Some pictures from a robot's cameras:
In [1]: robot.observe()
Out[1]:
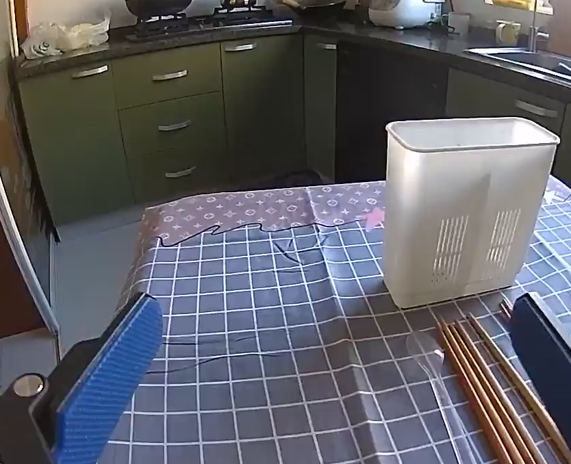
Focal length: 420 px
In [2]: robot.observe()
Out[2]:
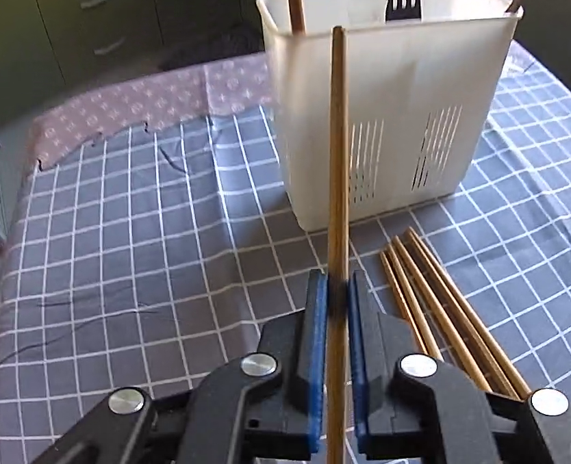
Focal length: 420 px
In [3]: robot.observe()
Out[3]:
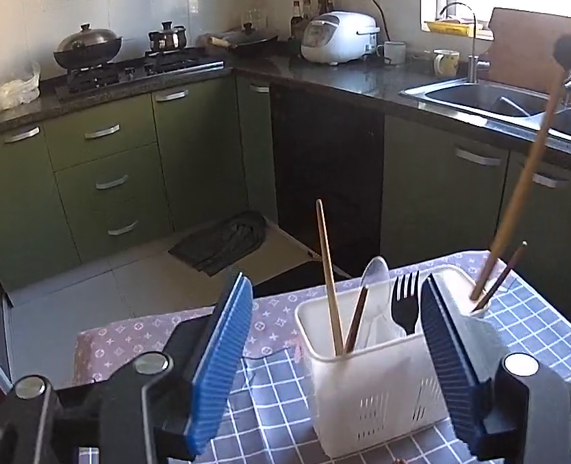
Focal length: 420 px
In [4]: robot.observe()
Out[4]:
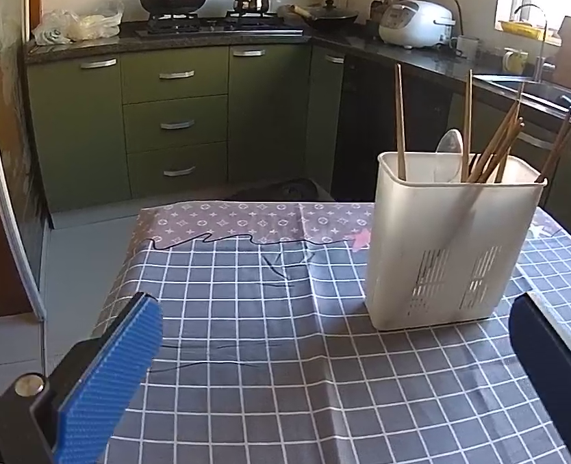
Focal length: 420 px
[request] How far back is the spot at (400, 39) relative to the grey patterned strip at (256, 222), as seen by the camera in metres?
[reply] 1.02 metres, approximately.
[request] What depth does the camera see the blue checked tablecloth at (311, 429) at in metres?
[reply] Approximately 0.29 metres.
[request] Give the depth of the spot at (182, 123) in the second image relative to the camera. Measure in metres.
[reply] Looks like 0.38 metres.
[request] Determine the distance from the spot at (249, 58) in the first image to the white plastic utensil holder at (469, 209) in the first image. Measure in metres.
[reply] approx 1.60 metres
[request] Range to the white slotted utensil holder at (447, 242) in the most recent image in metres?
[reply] Approximately 0.32 metres.
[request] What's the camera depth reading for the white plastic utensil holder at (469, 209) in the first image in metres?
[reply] 0.31 metres.
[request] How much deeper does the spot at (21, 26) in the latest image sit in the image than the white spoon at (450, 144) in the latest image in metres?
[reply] Roughly 0.96 metres.
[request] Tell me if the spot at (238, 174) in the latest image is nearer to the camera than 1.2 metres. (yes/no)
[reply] No
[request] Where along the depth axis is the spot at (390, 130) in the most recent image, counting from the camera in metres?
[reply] 1.43 metres.
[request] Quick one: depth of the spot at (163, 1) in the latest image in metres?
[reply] The depth is 1.57 metres.
